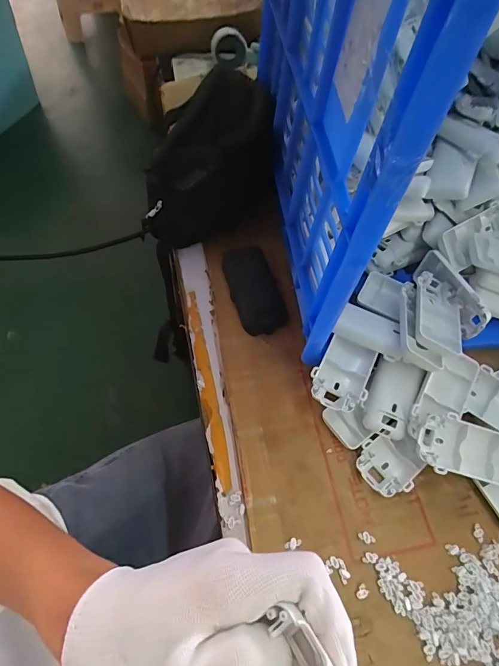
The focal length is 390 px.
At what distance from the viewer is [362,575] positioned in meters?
0.320

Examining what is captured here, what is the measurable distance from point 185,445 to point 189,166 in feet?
1.173

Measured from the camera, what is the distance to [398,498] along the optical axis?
0.355 m

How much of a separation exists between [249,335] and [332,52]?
0.261 m

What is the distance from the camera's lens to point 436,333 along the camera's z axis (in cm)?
35.2

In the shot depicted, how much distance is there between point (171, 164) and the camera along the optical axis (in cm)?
43.9

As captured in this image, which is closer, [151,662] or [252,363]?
[151,662]

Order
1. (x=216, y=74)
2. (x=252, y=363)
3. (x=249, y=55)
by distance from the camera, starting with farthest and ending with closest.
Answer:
(x=249, y=55)
(x=216, y=74)
(x=252, y=363)

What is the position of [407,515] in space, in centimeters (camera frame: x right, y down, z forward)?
(14.2, 16.4, 34.7)

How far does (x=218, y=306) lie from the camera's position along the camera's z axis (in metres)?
0.443

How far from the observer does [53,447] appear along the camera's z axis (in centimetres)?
104.7

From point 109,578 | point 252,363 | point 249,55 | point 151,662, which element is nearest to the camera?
point 151,662

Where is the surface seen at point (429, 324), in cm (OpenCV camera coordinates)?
(16.6, -0.8, 35.4)

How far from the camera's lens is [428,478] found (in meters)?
0.364

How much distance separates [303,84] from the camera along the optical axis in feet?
1.162

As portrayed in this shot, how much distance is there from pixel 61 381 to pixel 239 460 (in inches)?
31.86

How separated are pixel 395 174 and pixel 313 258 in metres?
0.183

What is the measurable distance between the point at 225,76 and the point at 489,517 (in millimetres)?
581

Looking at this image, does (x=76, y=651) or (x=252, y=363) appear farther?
(x=252, y=363)

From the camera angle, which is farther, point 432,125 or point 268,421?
point 268,421

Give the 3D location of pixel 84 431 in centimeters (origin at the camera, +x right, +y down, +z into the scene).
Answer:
(-45.4, 27.0, 106.0)

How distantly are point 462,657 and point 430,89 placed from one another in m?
0.385

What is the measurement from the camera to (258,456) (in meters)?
0.363
